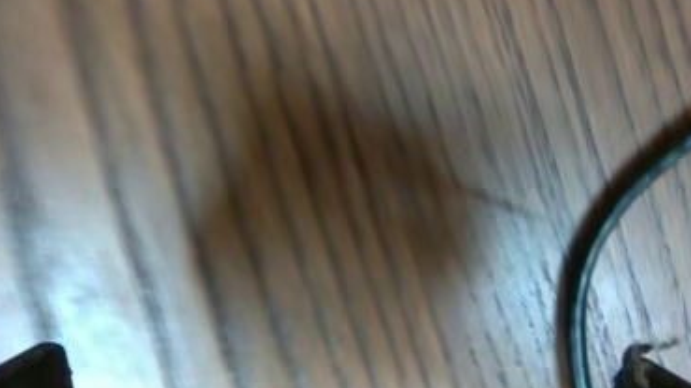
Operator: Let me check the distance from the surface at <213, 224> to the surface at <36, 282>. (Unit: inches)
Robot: 1.6 inches.
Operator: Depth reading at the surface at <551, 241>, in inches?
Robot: 5.2 inches.
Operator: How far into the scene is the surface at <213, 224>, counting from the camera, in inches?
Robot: 5.1 inches.
